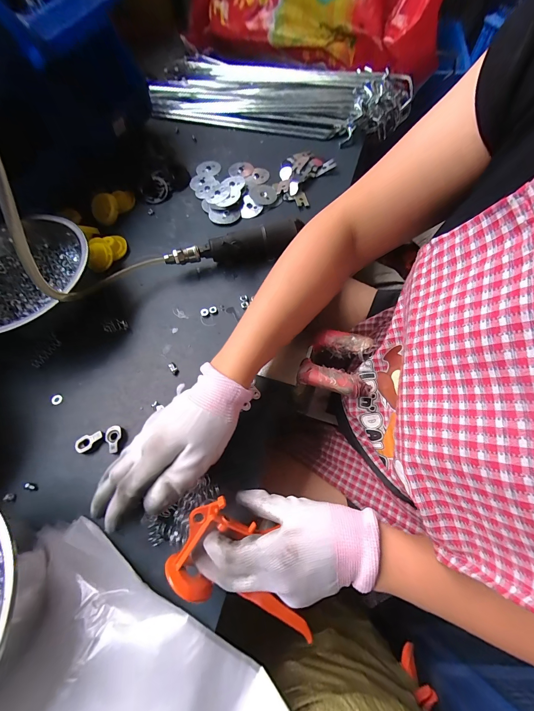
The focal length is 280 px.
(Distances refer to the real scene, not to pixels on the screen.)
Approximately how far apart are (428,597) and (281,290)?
291 mm

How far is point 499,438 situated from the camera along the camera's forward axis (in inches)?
6.61

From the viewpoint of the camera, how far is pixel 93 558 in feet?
0.845

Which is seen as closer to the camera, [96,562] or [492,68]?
[492,68]

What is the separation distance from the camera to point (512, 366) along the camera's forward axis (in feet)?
0.539

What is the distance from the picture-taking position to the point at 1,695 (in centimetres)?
21.5

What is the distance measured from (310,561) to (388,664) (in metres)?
0.287

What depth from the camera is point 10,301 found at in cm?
38.1

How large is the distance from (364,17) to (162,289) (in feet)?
2.004

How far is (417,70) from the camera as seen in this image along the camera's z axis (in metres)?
0.556

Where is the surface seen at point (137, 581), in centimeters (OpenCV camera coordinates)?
(-11.5, 19.9, 25.0)

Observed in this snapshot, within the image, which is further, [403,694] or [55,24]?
[55,24]

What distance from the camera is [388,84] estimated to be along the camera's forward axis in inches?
20.49

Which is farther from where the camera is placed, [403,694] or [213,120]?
[213,120]

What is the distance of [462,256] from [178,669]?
1.258ft

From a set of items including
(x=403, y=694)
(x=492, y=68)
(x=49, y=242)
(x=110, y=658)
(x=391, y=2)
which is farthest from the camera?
(x=391, y=2)

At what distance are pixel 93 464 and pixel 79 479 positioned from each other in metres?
0.019

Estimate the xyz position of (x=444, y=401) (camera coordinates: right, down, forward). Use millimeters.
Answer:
(125, 32, 199)

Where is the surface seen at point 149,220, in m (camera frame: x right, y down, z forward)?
(-0.197, -0.227, 0.477)

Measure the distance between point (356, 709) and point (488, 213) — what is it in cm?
39.1

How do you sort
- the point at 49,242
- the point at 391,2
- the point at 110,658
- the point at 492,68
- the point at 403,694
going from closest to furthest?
the point at 492,68 < the point at 110,658 < the point at 403,694 < the point at 49,242 < the point at 391,2

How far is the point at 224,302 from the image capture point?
0.396m

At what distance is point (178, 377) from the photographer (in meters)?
0.352
